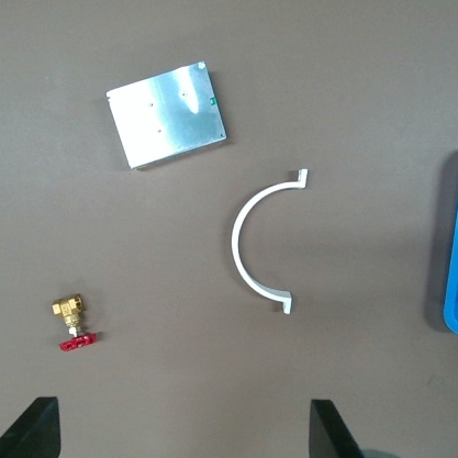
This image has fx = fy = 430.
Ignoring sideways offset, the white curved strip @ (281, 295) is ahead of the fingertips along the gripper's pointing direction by 0.43 meters.
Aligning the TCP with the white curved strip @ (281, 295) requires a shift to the right.
